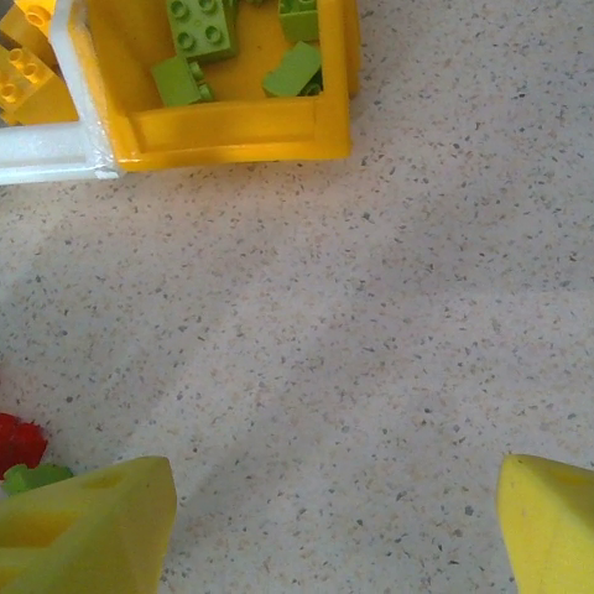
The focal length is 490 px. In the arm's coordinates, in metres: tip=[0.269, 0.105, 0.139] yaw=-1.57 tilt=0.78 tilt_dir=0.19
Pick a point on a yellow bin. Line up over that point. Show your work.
Yellow bin: at (228, 135)
Spot straight below the gripper: (385, 466)
Offset right in the picture: about -0.066 m
Offset up in the picture: about 0.151 m
Picture right, in the arm's axes = (cos(yaw), sin(yaw)) = (cos(-1.57), sin(-1.57)) = (0.001, -1.000)
Picture up, in the arm's axes = (-sin(yaw), cos(yaw)) = (1.000, 0.001)
Move = offset right * picture right + offset up * picture up = -0.066 * (0.001, -1.000) + 0.151 * (1.000, 0.001) = (0.151, 0.066) m
New position = tip + move = (0.269, 0.105) + (0.151, 0.066) = (0.420, 0.171) m
Distance to move = sqrt(0.151^2 + 0.066^2) = 0.165 m
Lined up already (within 0.02 m)? 0.165 >= 0.02, so no
